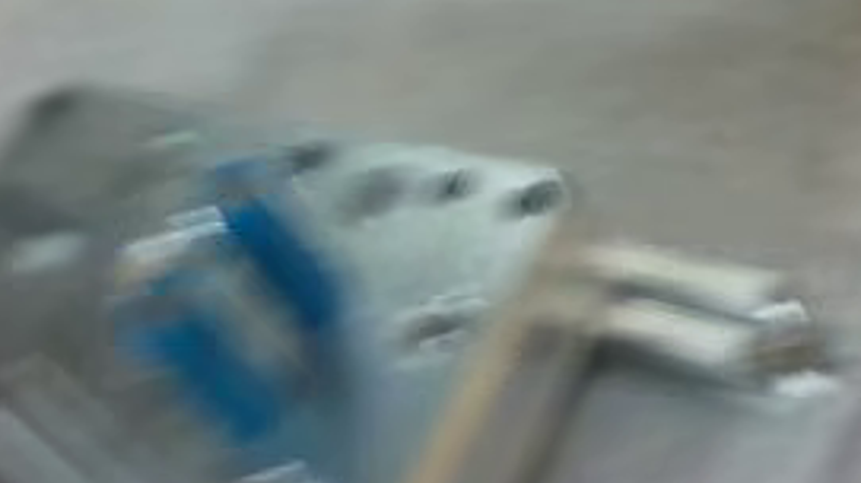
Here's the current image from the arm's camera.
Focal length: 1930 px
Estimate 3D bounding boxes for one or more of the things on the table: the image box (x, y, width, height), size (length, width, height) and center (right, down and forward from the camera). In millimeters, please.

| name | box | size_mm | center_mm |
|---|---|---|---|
| blue plastic part | [137, 276, 149, 172] | [15, 10, 97] | [-36, 44, 448] |
| blue plastic part | [216, 165, 127, 172] | [14, 10, 99] | [-22, 19, 459] |

